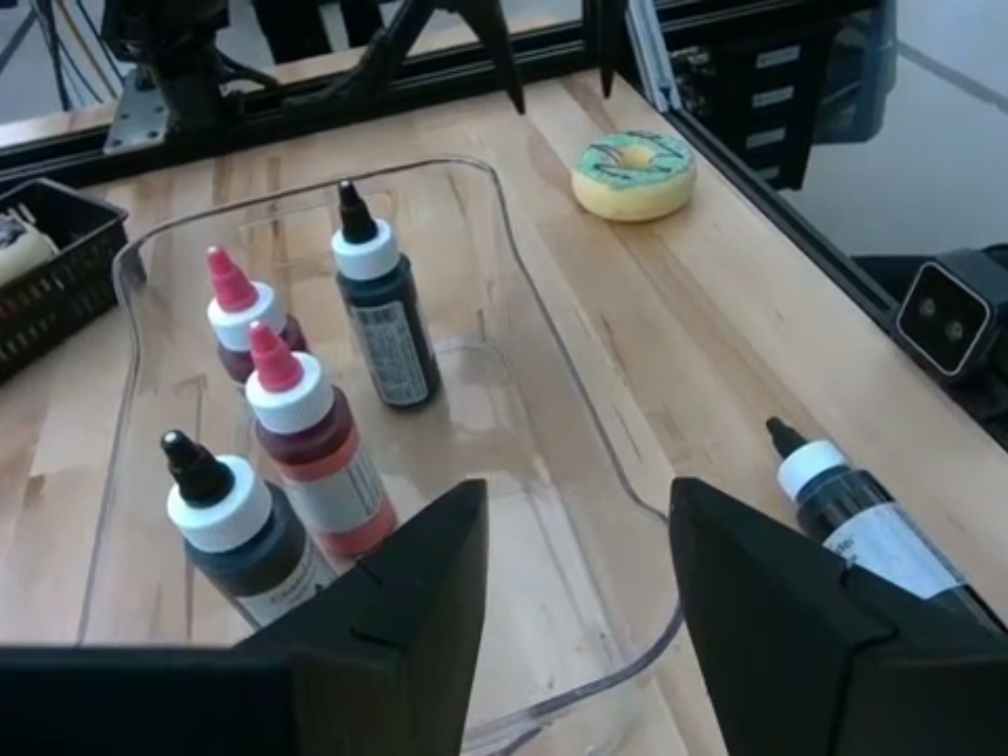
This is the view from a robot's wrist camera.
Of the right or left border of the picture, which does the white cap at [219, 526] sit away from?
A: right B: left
A

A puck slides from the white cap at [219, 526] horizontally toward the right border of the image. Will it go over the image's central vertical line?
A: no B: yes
B

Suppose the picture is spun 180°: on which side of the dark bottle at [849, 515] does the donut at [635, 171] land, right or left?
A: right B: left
A

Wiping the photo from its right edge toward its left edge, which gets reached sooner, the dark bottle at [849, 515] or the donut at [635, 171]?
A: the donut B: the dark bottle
B

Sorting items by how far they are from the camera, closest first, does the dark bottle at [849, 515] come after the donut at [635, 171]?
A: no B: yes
A

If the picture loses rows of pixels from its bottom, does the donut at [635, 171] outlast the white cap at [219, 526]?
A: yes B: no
A

